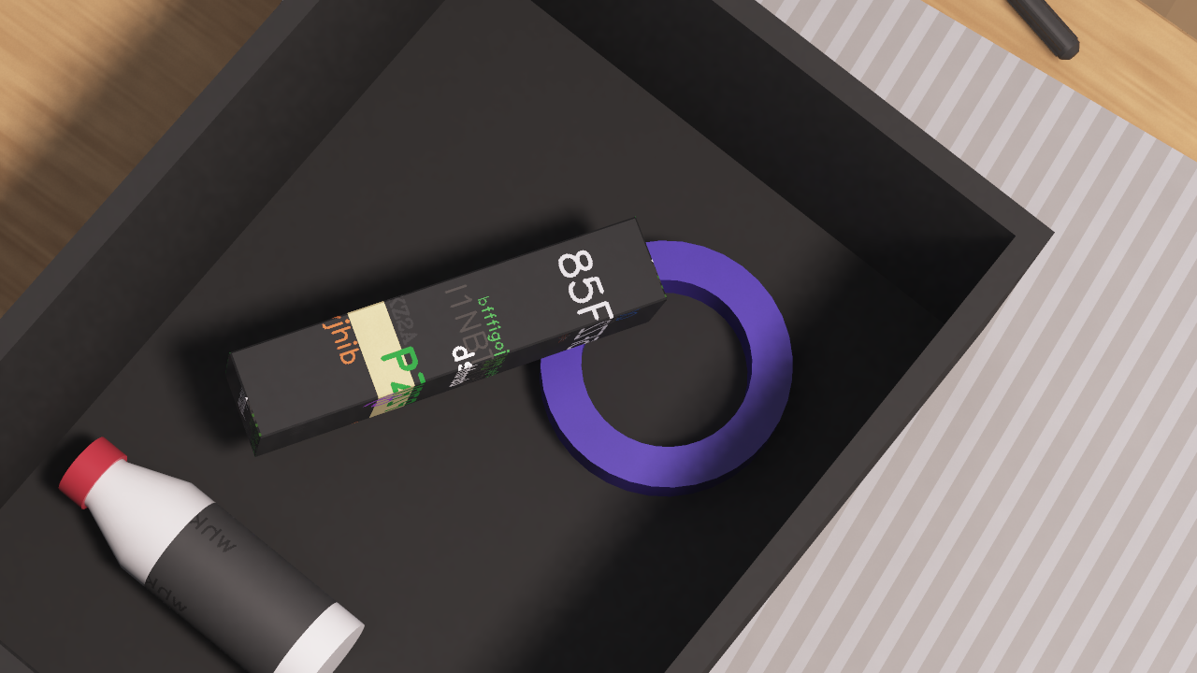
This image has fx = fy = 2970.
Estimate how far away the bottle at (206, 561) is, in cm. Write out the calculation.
Real size ≈ 4.7 cm
Endpoints: (170, 607), (239, 522)
Apparent size = √((239 - 170)² + (607 - 522)²) = 109 px
Distance = focal length · real size / apparent size = 2970 · 4.7 / 109 = 128.1 cm
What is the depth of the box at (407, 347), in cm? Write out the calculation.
Real size ≈ 18.8 cm
Endpoints: (237, 406), (652, 263)
Apparent size = √((652 - 237)² + (406 - 263)²) = 439 px
Distance = focal length · real size / apparent size = 2970 · 18.8 / 439 = 127.2 cm
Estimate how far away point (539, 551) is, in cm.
132.0
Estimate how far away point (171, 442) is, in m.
1.325
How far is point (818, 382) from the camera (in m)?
1.342
